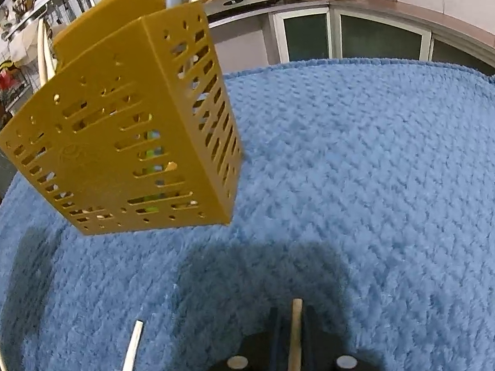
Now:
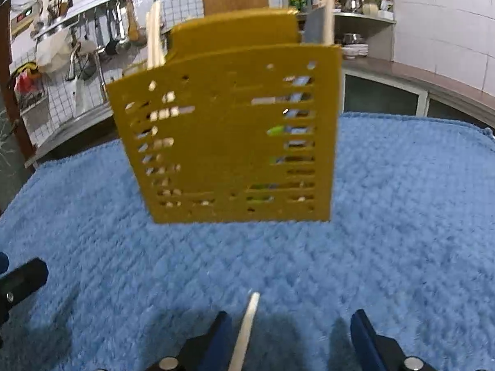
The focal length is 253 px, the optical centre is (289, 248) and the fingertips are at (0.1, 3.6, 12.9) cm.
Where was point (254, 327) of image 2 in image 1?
[138, 356]
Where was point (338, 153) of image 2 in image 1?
[274, 119]
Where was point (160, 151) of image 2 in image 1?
[53, 182]
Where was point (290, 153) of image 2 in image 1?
[150, 164]
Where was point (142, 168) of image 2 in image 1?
[49, 196]
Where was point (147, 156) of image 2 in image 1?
[47, 186]
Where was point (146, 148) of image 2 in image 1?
[43, 181]
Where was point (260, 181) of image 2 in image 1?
[135, 195]
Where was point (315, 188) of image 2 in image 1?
[194, 194]
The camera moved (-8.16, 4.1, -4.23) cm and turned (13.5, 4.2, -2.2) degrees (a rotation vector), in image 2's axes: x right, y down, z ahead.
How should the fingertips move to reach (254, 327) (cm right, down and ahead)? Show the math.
Same point in image 1: (138, 356)
Lens distortion: too large to triangulate
Depth ≈ 13.9 cm
Right of the camera ≈ -2.0 cm
Down from the camera ≈ 4.6 cm
Offset = (right, down, depth) - fingertips = (-2.0, 4.6, 13.9) - (0.1, 3.6, 12.9) = (-2.1, 1.0, 1.0) cm
Would the fingertips close on that exact spot? maybe
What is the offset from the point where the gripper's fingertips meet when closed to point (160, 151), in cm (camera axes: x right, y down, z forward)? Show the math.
Same point in image 1: (53, 182)
Lens distortion: too large to triangulate
Depth ≈ 14.9 cm
Right of the camera ≈ -8.9 cm
Down from the camera ≈ -6.7 cm
Offset = (right, down, depth) - fingertips = (-8.9, -6.7, 14.9) - (0.1, 3.6, 12.9) = (-9.0, -10.3, 2.0) cm
Would the fingertips close on that exact spot? no
